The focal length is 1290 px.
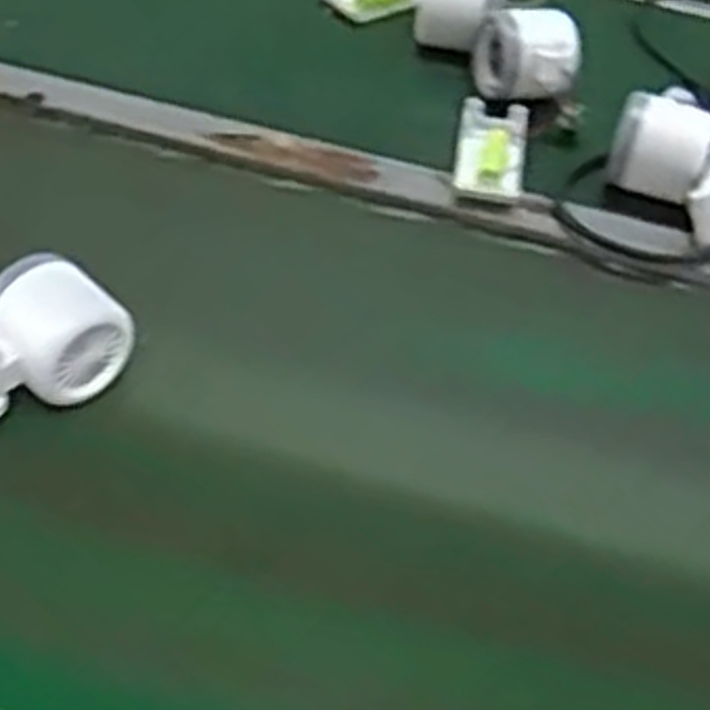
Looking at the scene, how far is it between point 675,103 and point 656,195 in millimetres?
63

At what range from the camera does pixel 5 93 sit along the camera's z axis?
32.56 inches

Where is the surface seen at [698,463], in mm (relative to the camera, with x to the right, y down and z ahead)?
(177, 56, 670)

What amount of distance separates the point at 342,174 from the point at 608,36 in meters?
0.280

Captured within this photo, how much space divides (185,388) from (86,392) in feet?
0.172

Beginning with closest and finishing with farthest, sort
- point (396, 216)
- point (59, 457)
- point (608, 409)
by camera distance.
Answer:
point (59, 457) < point (608, 409) < point (396, 216)

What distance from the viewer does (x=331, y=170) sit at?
80.0 centimetres

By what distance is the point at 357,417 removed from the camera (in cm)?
66.1

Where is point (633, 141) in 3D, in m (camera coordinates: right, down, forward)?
(0.168, -0.129, 0.781)

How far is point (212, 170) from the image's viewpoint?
30.92 inches

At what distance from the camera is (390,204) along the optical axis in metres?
0.785

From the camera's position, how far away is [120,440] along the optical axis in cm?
62.7

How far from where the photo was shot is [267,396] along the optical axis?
2.168ft

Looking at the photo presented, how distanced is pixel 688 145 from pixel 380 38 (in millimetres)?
252

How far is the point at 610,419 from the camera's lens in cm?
68.0

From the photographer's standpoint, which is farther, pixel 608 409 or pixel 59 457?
pixel 608 409

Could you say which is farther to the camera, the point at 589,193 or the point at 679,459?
the point at 589,193

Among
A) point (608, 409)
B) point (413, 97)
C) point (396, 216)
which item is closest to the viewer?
point (608, 409)

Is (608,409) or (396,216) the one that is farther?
(396,216)

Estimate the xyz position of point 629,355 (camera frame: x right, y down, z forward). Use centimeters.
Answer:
(15.2, 0.0, 72.0)

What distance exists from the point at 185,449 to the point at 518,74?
0.364 metres

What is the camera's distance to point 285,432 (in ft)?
2.123

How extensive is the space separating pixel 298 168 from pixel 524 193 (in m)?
0.141
